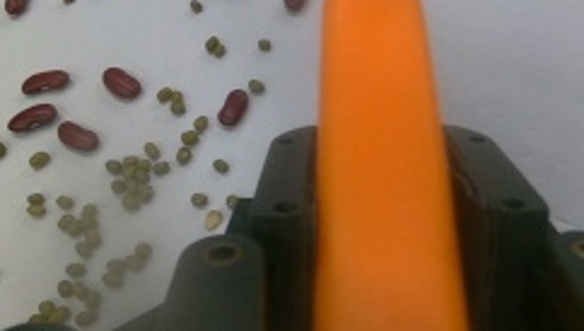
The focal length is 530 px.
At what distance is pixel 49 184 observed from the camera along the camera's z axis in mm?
175

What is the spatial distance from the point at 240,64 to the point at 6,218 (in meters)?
0.090

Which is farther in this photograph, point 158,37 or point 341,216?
point 158,37

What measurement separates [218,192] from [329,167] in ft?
0.291

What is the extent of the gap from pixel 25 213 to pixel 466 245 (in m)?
0.143

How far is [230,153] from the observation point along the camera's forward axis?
17.2 centimetres

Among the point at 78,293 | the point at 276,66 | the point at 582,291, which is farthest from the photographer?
the point at 276,66

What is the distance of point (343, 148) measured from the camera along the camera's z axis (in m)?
0.079

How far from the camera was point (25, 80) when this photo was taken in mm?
198

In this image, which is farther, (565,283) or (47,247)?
(47,247)

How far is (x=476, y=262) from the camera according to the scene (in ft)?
0.248

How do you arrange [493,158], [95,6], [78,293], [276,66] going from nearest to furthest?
1. [493,158]
2. [78,293]
3. [276,66]
4. [95,6]

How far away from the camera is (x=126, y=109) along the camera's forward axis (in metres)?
0.186

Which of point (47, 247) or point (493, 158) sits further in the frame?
point (47, 247)

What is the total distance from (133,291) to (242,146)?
5.4 centimetres

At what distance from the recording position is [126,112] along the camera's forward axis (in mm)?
185

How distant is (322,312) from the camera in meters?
0.074

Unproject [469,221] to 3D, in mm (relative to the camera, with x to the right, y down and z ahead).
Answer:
(27, 8, 78)

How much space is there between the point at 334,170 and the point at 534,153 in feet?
0.342

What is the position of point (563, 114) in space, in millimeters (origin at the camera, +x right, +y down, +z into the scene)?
(89, -16, 164)

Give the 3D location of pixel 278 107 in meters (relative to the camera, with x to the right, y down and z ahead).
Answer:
(-0.004, -0.020, 0.178)

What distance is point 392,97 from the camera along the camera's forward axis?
3.11 inches

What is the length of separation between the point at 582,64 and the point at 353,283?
0.145 m
